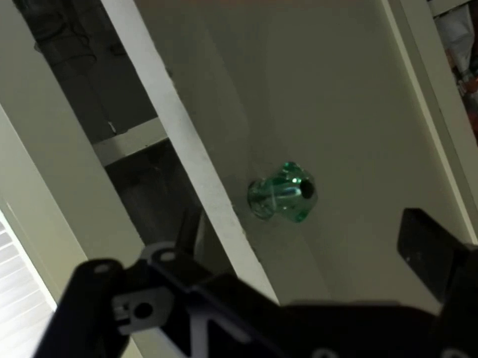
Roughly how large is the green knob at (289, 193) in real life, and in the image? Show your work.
True span ≈ 3.4 cm
Opposite edges: (253, 214), (314, 181)
Span in pixels = sqrt((314 - 253)^2 + (214 - 181)^2) = 69 px
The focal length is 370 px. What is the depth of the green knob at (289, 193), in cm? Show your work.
Depth = focal length * true span / span in pixels = 370 * 3.4 / 69 = 18.2 cm
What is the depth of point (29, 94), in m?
0.285
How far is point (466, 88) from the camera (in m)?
0.614
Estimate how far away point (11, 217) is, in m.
0.546
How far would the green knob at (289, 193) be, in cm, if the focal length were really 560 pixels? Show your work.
Depth = focal length * true span / span in pixels = 560 * 3.4 / 69 = 27.6 cm
